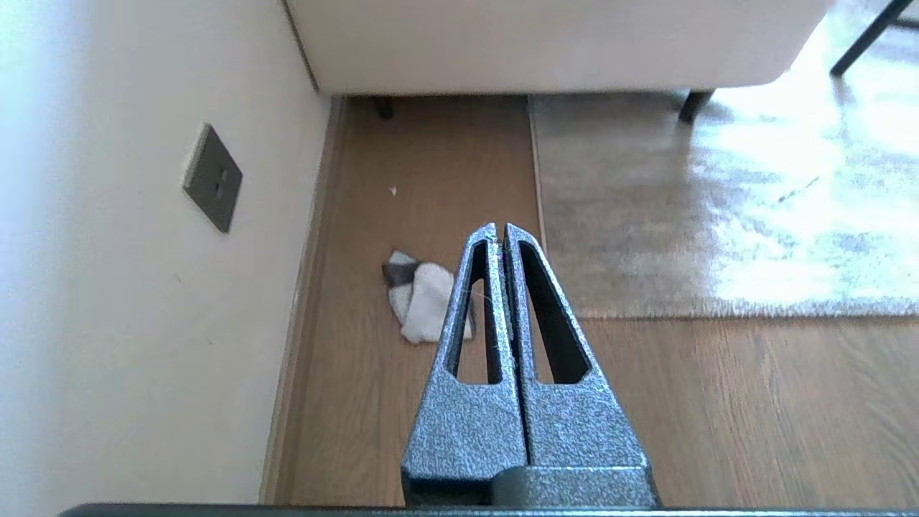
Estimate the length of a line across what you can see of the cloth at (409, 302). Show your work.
Physical span ≈ 12.4 cm
Edges: (401, 333), (422, 261)
Span in the image = √((422 - 401)² + (333 - 261)²) = 75 px
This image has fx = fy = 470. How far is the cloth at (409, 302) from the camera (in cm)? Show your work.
Depth = focal length × physical span / span in the image = 470 × 12.4 / 75 = 77.7 cm
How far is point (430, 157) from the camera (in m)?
0.958
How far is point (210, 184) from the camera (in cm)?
47.4
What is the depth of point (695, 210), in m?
0.882
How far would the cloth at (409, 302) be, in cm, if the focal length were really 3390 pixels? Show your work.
Depth = focal length × physical span / span in the image = 3390 × 12.4 / 75 = 560.5 cm
